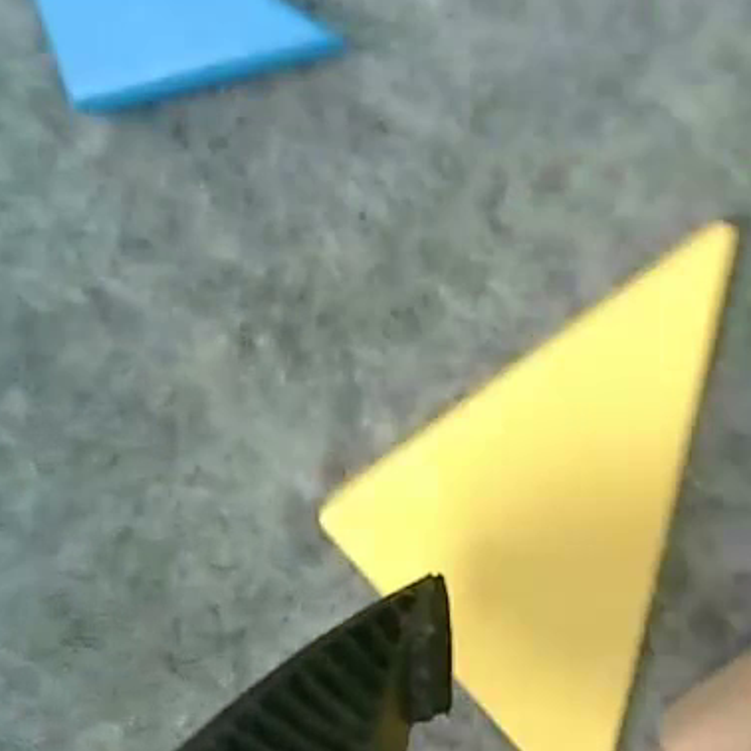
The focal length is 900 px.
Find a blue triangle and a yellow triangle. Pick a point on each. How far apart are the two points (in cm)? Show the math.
Blue triangle: pixel (175, 38), depth ~ 11.7 cm
Yellow triangle: pixel (541, 506), depth ~ 14.7 cm
Gap across the image ~ 7.9 cm
Depth gap = 14.7 - 11.7 = 3.0 cm
Distance = sqrt(gap across the image**2 + depth gap**2) = sqrt(7.9**2 + 3.0**2) = 8.5 cm
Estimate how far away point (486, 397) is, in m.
0.142
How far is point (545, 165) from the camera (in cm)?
13.2
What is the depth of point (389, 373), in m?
0.142
